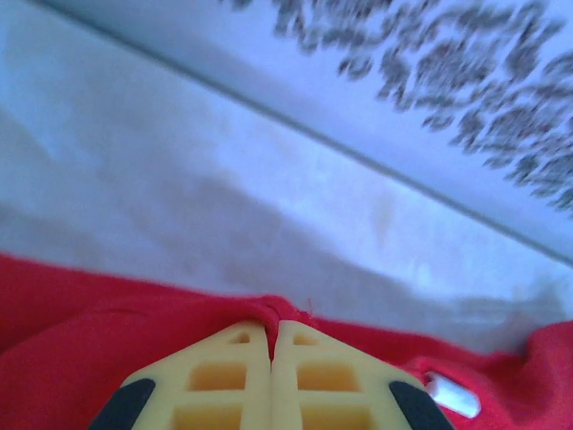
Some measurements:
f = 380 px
For the arm to point straight at the white label, its up/down shift in the gripper's own frame is 0.056 m down.
Along the gripper's pointing direction, the white label lies ahead of the fingertips by 0.028 m.
With respect to the fingers, the white label is located on the right.
